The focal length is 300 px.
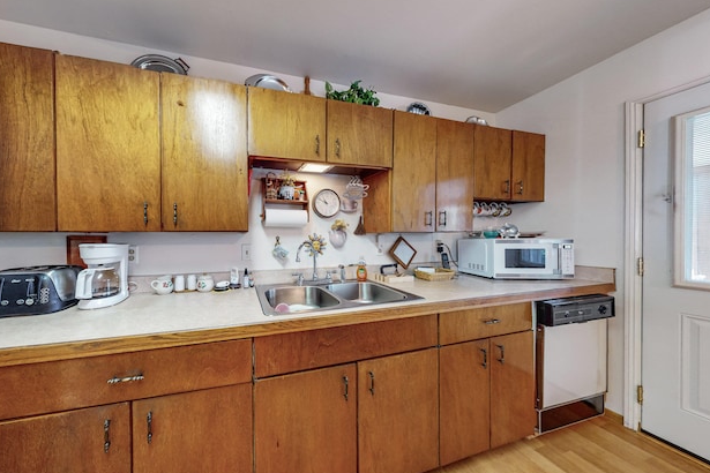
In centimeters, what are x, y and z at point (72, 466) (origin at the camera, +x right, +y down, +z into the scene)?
(-96, 78, 101)

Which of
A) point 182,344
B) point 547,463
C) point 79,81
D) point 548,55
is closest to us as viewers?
point 182,344

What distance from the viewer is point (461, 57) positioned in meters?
1.92

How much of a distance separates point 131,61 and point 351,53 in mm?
1304

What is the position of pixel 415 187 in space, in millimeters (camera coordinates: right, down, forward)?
(408, -332, 2021)

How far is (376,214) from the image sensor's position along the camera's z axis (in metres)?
2.11

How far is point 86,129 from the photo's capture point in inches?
54.1

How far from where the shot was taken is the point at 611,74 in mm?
1971

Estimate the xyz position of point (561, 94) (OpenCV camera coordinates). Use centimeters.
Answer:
(158, -109, 227)

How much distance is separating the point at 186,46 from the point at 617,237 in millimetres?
2977

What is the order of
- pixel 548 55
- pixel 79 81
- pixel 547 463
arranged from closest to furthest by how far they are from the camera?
pixel 79 81, pixel 547 463, pixel 548 55

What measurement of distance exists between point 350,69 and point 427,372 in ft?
6.39

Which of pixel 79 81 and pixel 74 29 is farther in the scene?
pixel 74 29

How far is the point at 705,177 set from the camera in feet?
5.16

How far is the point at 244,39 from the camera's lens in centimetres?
174

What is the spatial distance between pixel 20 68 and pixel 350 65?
163cm

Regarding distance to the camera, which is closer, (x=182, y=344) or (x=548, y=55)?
(x=182, y=344)

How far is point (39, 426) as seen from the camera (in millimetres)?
976

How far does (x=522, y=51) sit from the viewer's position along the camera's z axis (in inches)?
73.5

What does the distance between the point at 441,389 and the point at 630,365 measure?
4.37ft

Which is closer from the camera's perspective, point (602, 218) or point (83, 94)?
point (83, 94)

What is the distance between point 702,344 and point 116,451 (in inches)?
109

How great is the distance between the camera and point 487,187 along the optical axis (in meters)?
2.26
